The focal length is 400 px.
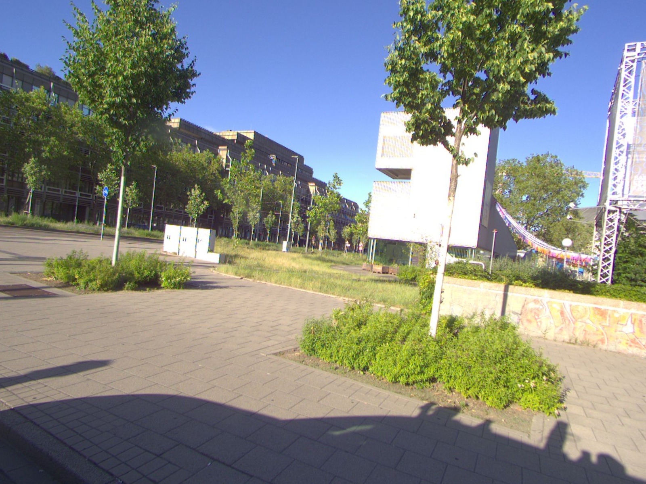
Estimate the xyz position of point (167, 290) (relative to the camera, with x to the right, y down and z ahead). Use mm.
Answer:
(-3283, 992, 8454)

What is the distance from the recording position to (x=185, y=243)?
19.7 metres

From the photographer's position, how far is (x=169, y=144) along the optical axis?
9.45 meters

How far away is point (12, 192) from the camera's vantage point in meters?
58.1

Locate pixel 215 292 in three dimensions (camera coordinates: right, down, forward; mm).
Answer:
(-2368, 1089, 8855)

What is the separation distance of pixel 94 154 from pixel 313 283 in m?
63.8

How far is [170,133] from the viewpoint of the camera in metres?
9.44

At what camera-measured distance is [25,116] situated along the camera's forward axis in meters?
49.8

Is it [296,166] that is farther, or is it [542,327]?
[296,166]

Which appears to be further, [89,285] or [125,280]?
[125,280]

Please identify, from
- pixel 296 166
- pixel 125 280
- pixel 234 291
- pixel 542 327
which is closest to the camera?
pixel 542 327

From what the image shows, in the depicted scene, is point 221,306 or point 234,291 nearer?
point 221,306

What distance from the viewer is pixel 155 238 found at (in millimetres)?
37523

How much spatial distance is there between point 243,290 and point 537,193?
67.1 m

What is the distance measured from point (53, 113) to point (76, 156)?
18.7 feet

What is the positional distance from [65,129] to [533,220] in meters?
70.8

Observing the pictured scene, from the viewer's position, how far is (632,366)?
6.14 m

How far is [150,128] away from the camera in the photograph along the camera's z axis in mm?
8994

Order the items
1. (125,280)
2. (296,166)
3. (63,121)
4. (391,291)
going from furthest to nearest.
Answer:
1. (63,121)
2. (296,166)
3. (391,291)
4. (125,280)

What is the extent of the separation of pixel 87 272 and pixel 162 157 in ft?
9.59

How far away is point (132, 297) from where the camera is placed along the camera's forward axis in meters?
7.40

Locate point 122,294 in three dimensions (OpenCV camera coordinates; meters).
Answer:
(-3.80, 0.95, 7.60)

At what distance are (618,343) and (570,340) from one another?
0.75 m
